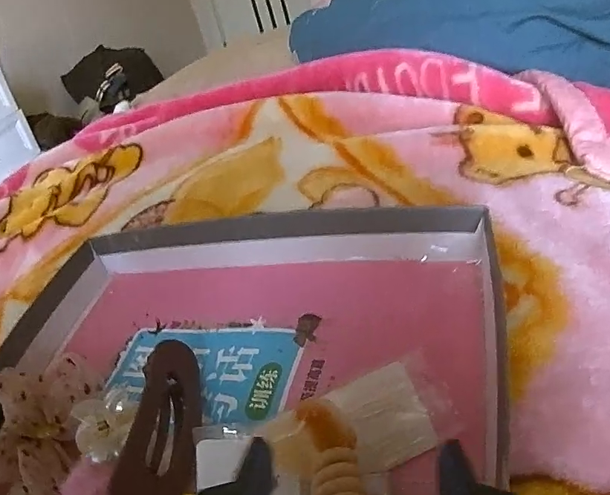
What's the depth of pixel <125, 186> in this frame? -> 51.5 centimeters.
Pixel <495, 24> and pixel <199, 19>: which of them is farther from the lens? -> Pixel <199, 19>.
Find how much deeper pixel <347, 145> is than pixel <581, 371> in this image. -> 23.0 centimeters.
How far from the camera would you say pixel <585, 30> is? -> 37.3 centimeters.
How far is pixel <212, 182> from me, looking through this camera? -> 44.6 centimeters.
